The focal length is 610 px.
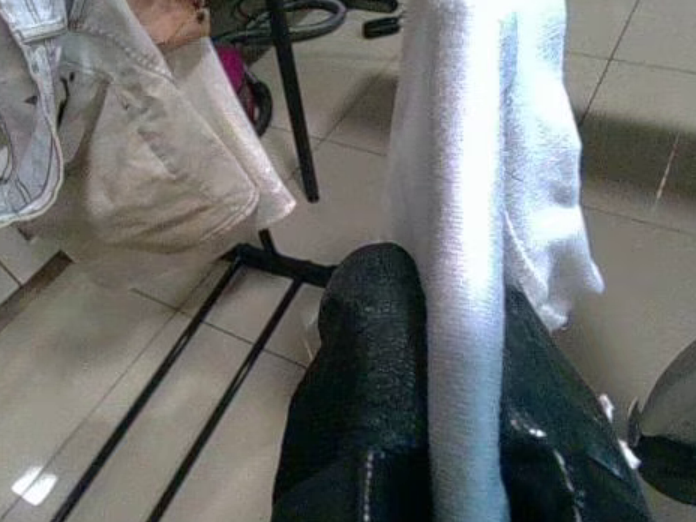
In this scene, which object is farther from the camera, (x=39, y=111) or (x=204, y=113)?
(x=204, y=113)

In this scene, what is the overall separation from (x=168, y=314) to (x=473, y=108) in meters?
1.18

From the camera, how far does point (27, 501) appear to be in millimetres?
990

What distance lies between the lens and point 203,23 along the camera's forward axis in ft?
2.26

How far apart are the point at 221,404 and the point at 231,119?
48.8 centimetres

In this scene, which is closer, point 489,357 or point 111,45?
point 489,357

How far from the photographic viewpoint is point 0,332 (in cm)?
123.4

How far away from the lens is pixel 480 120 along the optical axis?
0.212 feet

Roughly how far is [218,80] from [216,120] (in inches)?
2.00

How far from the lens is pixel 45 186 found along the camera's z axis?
570 mm

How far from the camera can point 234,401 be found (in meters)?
1.03

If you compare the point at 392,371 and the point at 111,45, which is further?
the point at 111,45

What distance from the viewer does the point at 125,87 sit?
2.106ft

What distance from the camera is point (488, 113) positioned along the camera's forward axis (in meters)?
0.07

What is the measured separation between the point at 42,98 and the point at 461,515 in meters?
0.58

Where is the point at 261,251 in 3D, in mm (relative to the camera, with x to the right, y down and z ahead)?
(-168, -18, 1199)

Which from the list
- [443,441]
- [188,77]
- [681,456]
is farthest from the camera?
[188,77]

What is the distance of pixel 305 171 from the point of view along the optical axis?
1.23 metres

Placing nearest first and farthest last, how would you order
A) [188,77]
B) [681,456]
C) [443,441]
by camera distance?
1. [443,441]
2. [681,456]
3. [188,77]

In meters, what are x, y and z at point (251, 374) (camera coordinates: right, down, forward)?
(-0.165, 0.195, 1.060)

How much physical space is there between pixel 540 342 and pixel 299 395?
28mm

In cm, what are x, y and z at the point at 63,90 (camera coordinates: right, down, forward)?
(-27.4, -16.4, 58.7)
